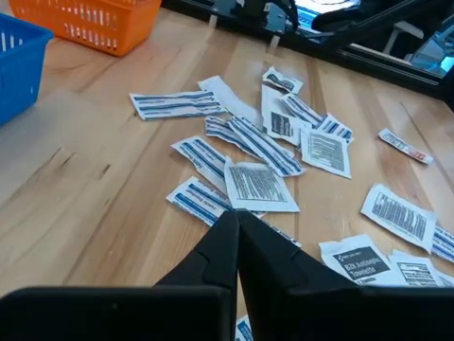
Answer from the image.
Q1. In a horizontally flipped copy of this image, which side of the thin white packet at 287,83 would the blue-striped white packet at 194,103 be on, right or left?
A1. Right

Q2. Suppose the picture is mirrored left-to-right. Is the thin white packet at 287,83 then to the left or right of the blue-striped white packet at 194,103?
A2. Left

